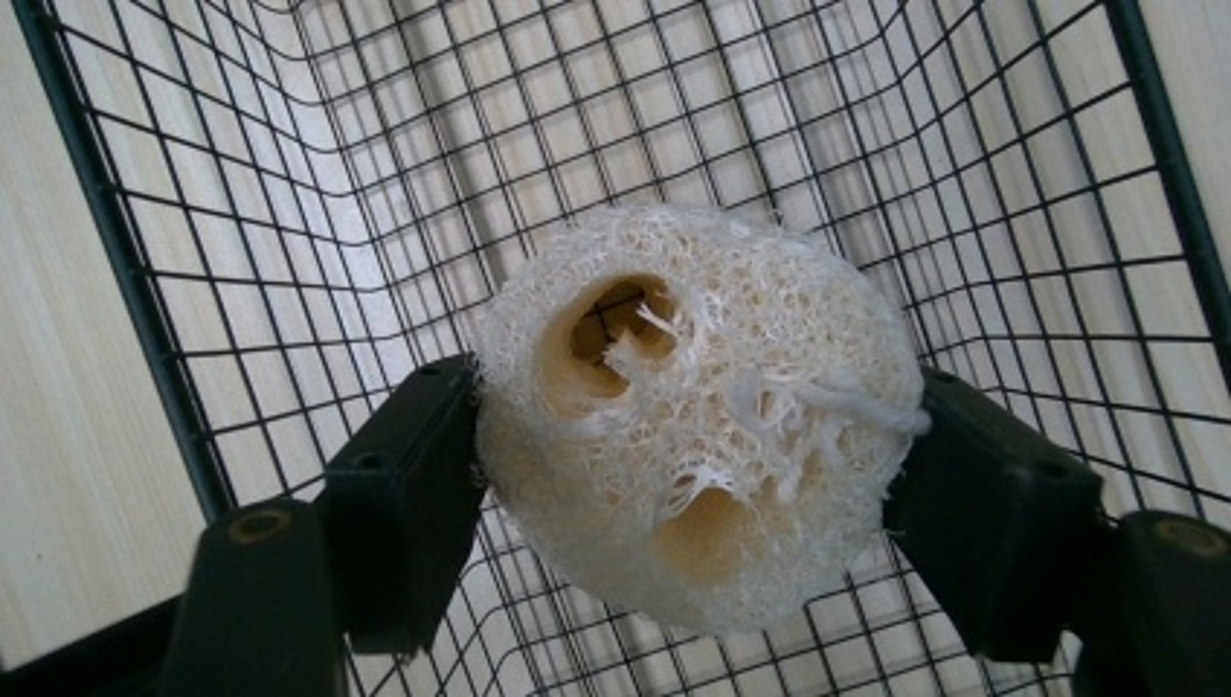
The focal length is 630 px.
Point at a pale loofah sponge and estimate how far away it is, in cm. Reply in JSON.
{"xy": [704, 416], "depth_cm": 7.3}
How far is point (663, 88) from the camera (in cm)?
16.4
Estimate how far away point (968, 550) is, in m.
0.071
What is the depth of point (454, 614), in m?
0.176
